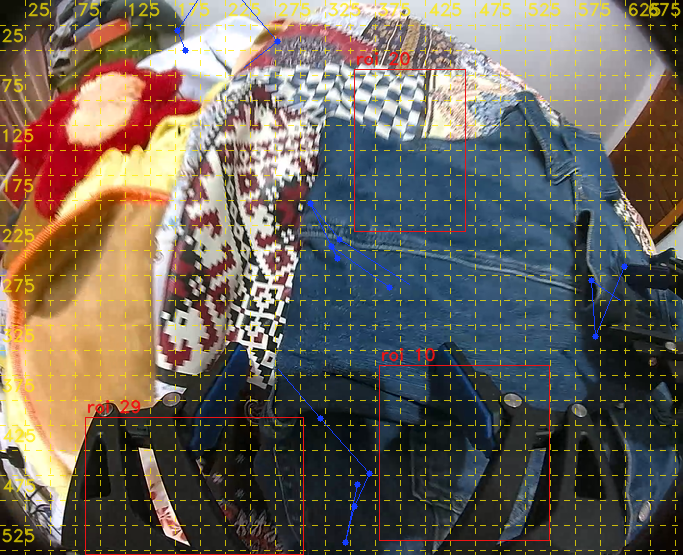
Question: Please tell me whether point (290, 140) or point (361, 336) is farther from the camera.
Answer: point (290, 140)

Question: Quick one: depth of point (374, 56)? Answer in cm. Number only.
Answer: 31.6

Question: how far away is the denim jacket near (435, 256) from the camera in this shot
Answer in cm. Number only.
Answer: 15.4

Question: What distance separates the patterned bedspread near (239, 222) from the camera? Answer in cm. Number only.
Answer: 16.2

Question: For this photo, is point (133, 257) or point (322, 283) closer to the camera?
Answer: point (133, 257)

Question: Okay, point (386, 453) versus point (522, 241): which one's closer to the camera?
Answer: point (386, 453)

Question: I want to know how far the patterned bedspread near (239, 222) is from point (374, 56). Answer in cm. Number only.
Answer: 37.6

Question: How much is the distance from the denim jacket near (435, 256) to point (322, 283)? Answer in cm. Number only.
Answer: 7.1

